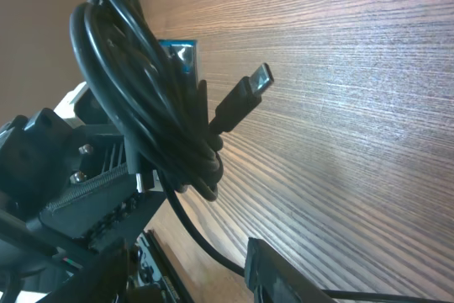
the plug seen at (x=242, y=99) distance from fingertips (millimetres): 54
